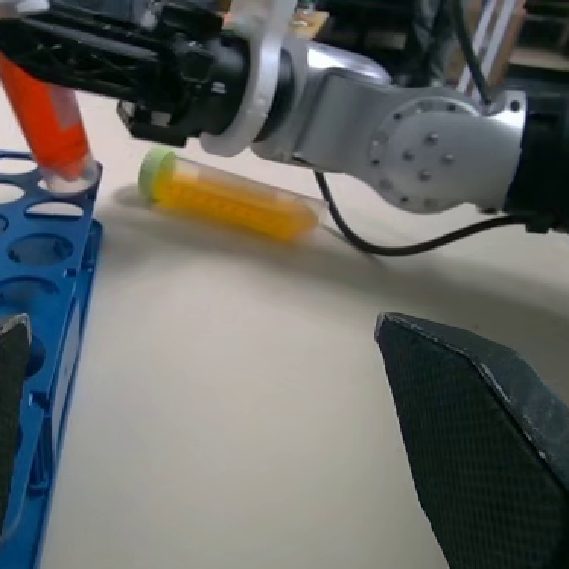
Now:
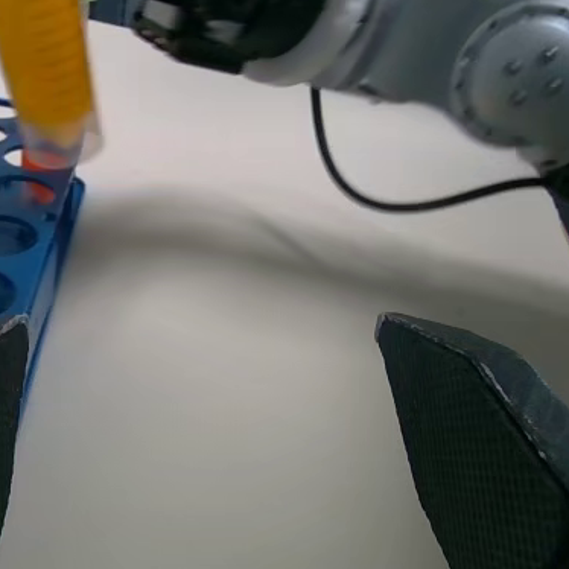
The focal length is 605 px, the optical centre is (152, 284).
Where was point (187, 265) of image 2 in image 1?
[204, 300]
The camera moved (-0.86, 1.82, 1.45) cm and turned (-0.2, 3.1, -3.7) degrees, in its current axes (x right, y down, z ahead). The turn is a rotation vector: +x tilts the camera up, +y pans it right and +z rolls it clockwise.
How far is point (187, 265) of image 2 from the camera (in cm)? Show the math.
Match in image 1: (204, 300)
Lens distortion: small
With the camera's turn undone = (204, 300) rotated by (0.2, -3.1, 3.7) degrees = (170, 300)
Shift in y = 300 - 265 = 35 px
Pixels from centre = 300 - 284 = 16 px
Depth = (focal length · move down - pixels from centre · move ahead) / shift = (605 · 1.82 - 16 · 1.45) / 35 = (1101.1 - 23.2) / 35 = 1077.9 / 35 = 30.8 cm
